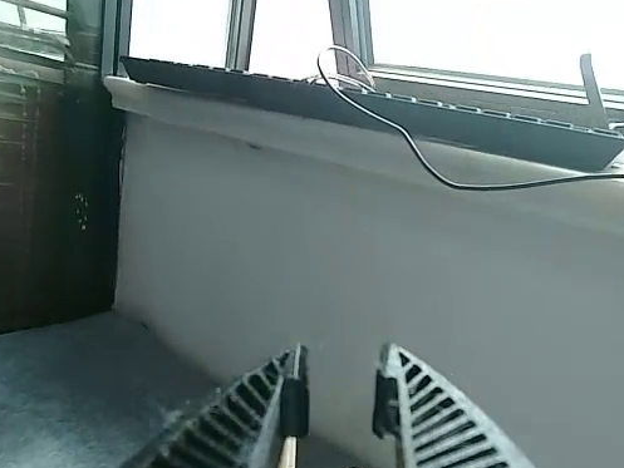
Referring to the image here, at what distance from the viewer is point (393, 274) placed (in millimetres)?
455

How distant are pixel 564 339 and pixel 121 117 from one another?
0.527m

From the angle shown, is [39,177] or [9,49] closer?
[9,49]

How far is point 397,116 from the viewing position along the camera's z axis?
1.270 ft

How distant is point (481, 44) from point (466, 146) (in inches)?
16.83

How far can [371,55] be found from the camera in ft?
2.743

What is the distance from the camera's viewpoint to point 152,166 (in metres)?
0.647

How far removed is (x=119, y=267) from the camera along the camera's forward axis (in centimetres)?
72.3

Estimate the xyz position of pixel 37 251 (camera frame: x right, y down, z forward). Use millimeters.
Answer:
(-303, 20, 647)

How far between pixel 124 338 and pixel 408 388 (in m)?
0.621

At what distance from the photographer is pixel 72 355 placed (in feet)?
2.033

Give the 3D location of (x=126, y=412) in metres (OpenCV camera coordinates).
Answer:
(-0.170, 0.164, 0.527)

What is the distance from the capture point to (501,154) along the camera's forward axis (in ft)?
1.157

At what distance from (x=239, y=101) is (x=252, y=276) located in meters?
0.174

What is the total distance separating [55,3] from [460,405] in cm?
61.5

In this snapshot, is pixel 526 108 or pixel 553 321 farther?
pixel 526 108

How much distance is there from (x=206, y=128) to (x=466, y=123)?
25.3cm

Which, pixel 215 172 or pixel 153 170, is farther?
pixel 153 170

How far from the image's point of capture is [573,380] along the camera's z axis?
1.200 feet

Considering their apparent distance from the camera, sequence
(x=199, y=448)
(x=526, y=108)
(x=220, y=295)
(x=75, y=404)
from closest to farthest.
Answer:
(x=199, y=448)
(x=75, y=404)
(x=220, y=295)
(x=526, y=108)

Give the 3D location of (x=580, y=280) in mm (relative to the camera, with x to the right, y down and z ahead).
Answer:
(175, 30, 360)

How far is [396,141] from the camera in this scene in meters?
0.383

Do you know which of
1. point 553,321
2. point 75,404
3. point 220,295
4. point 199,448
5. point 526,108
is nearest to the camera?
point 199,448
